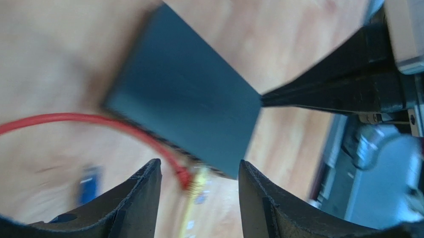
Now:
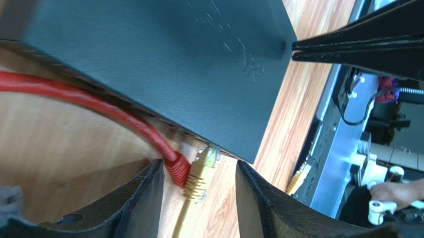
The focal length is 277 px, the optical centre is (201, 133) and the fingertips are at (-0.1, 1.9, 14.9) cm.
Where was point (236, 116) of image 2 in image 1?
[218, 145]
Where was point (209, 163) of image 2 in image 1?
[203, 172]
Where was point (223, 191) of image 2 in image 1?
[226, 206]
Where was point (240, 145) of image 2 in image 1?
[225, 163]
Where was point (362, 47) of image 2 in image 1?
[299, 92]
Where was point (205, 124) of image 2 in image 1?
[195, 144]
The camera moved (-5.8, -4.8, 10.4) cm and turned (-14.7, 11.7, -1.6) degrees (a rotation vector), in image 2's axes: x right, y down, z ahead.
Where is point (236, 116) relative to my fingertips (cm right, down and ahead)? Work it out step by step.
Same point in image 1: (218, 145)
Lens distortion: small
With the camera's turn undone = (218, 145) rotated by (14.7, -11.7, 1.6) degrees = (161, 72)
Disparity in x = 161 - 236 = -75 px
Pixels from centre = 161 - 201 = -40 px
Depth = (focal length * move right - pixels from centre * move ahead) / disparity = (277 * (-5.8) - (-40) * 10.4) / (-75) = (-1606.6 - (-416)) / (-75) = -1190.6 / (-75) = 15.9 cm
Right of the camera = (x - centre x) * depth / focal length = (236 - 201) * 15.9 / 277 = 2.0 cm
Down from the camera = (y - centre y) * depth / focal length = (116 - 133) * 15.9 / 277 = -1.0 cm
From the fingertips = (right, down, depth) - fingertips = (2.0, -1.0, 15.9) - (-0.1, 1.9, 14.9) = (2.1, -2.9, 1.0) cm
If I closed now, would that point be between the fingertips? no
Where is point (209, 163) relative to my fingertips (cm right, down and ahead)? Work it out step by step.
Same point in image 1: (203, 172)
Lens distortion: small
With the camera's turn undone = (203, 172) rotated by (14.7, -11.7, 1.6) degrees = (145, 100)
Disparity in x = 145 - 209 = -64 px
Pixels from centre = 145 - 201 = -56 px
Depth = (focal length * move right - pixels from centre * move ahead) / disparity = (277 * (-5.8) - (-56) * 10.4) / (-64) = (-1606.6 - (-582.4)) / (-64) = -1024.2 / (-64) = 16.0 cm
Right of the camera = (x - centre x) * depth / focal length = (209 - 201) * 16.0 / 277 = 0.5 cm
Down from the camera = (y - centre y) * depth / focal length = (163 - 133) * 16.0 / 277 = 1.7 cm
From the fingertips = (right, down, depth) - fingertips = (0.5, 1.7, 16.0) - (-0.1, 1.9, 14.9) = (0.6, -0.2, 1.1) cm
If I closed now, would that point be between the fingertips? maybe
